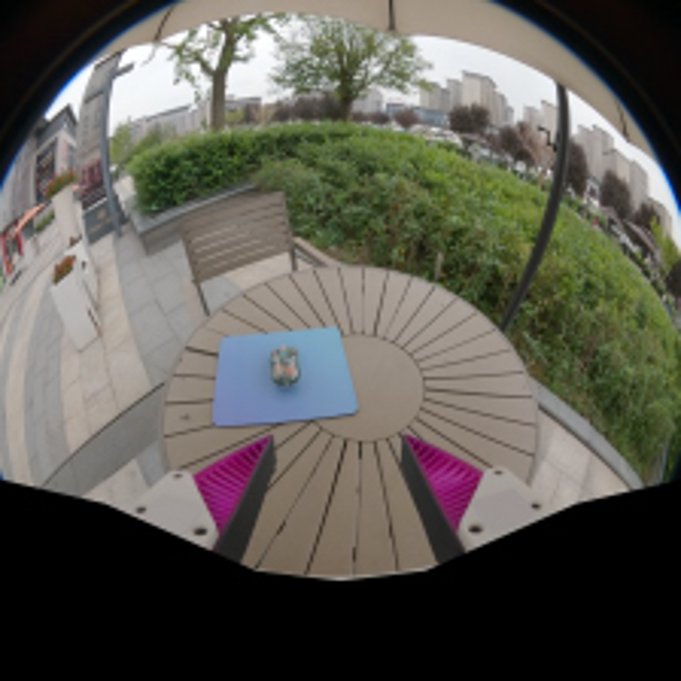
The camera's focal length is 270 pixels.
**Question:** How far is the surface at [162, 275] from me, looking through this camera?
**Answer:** Its depth is about 2.019m.

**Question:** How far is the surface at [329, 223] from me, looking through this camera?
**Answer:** Its depth is about 2.323m.

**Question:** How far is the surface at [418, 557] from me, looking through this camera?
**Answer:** Its depth is about 0.280m.

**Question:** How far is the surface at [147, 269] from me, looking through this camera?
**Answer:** Its depth is about 2.122m.

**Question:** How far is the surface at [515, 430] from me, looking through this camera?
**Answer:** Its depth is about 0.427m.

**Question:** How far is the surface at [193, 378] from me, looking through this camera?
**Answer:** Its depth is about 0.476m.

